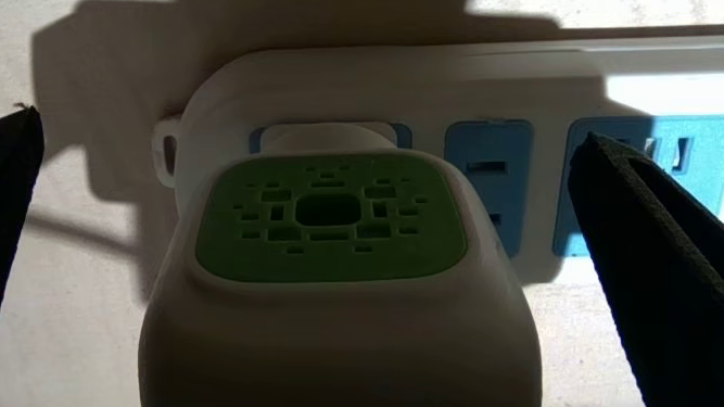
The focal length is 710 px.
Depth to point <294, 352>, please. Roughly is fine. Approx. 8 centimeters.
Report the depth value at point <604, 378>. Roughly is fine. Approx. 23 centimeters.
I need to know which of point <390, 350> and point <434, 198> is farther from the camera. Point <434, 198>.
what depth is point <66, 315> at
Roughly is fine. Approx. 20 centimeters.
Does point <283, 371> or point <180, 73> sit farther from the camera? Point <180, 73>.
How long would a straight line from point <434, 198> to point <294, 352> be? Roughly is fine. Approx. 3 centimeters.
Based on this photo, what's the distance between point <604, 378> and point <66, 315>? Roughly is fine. Approx. 16 centimeters.
